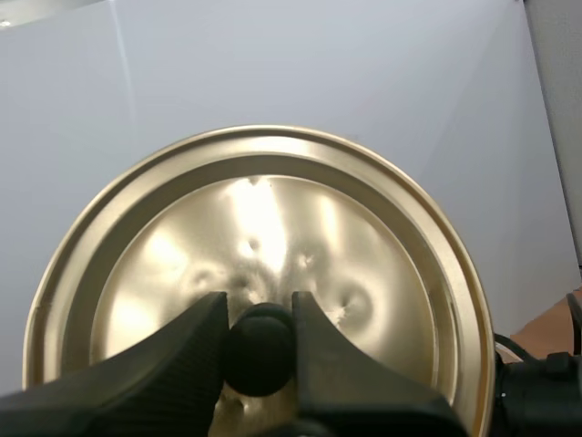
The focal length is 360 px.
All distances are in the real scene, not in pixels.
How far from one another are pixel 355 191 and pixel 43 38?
0.45 metres

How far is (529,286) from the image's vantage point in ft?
2.32

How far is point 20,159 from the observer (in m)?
0.42

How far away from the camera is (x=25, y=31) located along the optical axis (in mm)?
399

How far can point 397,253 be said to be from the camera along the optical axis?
14.7cm

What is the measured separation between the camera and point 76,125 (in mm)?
428

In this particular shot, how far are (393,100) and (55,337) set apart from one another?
0.54m

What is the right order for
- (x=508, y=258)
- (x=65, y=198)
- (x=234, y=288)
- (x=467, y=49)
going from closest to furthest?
(x=234, y=288) < (x=65, y=198) < (x=467, y=49) < (x=508, y=258)

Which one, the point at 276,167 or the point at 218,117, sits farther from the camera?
the point at 218,117

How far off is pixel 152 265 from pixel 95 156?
1.179 ft

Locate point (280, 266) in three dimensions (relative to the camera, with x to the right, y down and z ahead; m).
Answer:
(-0.004, 0.020, 0.146)

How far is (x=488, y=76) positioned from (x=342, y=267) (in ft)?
2.02

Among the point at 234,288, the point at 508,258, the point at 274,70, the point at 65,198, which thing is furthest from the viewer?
the point at 508,258

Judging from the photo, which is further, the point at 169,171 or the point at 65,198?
the point at 65,198

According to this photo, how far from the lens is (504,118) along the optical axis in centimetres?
62.2

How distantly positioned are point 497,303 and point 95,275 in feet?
2.45

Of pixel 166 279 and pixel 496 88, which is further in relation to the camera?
pixel 496 88

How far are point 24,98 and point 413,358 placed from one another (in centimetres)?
48.6

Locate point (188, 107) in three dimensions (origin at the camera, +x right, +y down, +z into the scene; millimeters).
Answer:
(-134, -145, 463)

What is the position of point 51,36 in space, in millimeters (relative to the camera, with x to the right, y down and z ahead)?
(-275, -208, 407)

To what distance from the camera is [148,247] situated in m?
0.15

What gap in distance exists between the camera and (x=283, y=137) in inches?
5.76

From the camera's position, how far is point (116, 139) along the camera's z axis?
17.45 inches
